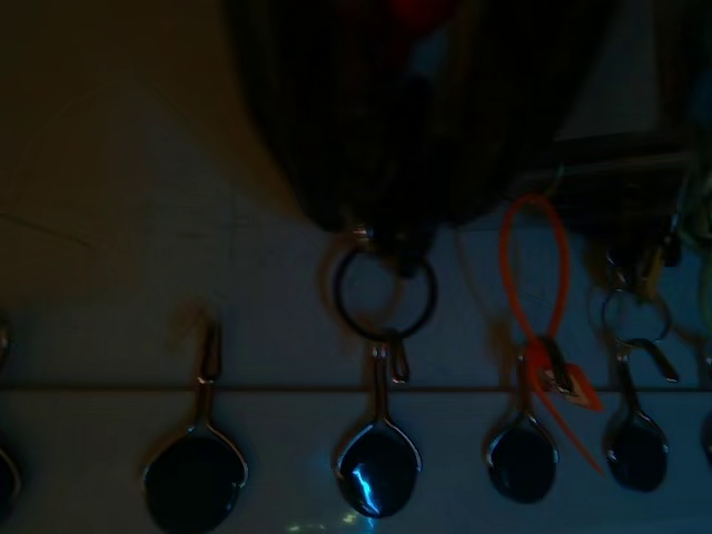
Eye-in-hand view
Prompt: What distance is there between point (x=309, y=354) and point (x=12, y=240), in cm? Roughly is fine.
Response: About 7 centimetres

Prompt: Roughly how far is point (x=28, y=419) from point (x=206, y=269) in the actual scene, in cm? Roughly is fine.
Response: About 5 centimetres

Prompt: So how far away from us is point (x=544, y=501) in this picture, in cm? Roughly is fine.
Response: About 12 centimetres

Prompt: how much farther is point (x=353, y=309) compared to point (x=28, y=419)
Answer in cm. Roughly is fine.
Response: About 3 centimetres

